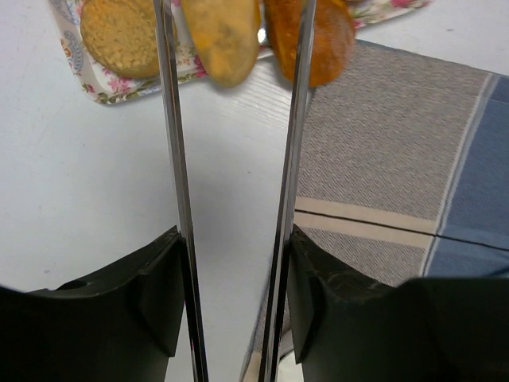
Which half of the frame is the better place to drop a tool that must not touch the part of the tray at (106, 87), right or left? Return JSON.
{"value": "right"}
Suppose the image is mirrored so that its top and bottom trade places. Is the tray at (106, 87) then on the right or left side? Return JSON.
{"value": "left"}
